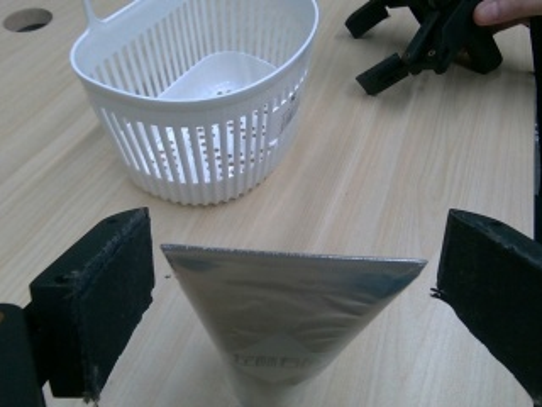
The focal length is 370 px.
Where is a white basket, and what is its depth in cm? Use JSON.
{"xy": [190, 65], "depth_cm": 30.1}
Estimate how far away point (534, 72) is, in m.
0.366
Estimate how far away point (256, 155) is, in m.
0.235
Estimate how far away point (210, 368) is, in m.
0.203
